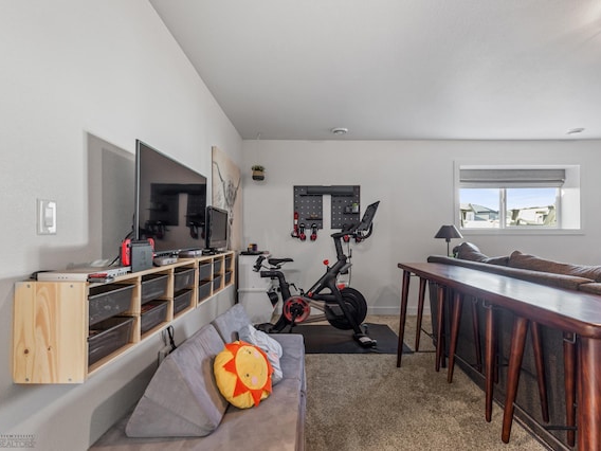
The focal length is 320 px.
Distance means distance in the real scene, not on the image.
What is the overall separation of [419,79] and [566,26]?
3.22 feet

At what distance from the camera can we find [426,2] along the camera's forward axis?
1769 millimetres

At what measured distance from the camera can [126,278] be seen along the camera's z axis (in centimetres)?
111

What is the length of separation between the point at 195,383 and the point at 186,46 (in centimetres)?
214

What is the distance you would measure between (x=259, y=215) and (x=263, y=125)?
1206mm

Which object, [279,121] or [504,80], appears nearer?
[504,80]

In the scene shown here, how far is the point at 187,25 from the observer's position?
204cm

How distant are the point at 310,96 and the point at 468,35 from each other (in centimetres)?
140

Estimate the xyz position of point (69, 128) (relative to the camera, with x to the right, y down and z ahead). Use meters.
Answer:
(-0.85, -0.36, 1.20)

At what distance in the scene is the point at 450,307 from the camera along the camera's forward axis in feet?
8.48

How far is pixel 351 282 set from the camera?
14.3ft

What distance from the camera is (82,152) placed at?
1.28 meters

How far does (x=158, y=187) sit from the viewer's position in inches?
61.9

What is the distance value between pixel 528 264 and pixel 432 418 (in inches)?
45.2

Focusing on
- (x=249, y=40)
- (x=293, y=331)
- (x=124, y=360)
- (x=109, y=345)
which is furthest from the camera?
(x=293, y=331)

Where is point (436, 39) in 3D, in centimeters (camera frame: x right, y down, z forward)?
(91, -124, 210)

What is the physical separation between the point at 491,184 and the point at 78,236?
190 inches

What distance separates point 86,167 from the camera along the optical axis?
1299 mm

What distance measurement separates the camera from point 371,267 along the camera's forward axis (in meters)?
4.37

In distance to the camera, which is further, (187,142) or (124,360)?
(187,142)

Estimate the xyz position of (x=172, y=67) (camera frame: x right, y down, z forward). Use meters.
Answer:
(-0.84, -1.04, 2.14)

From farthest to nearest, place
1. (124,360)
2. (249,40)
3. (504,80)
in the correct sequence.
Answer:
(504,80) → (249,40) → (124,360)
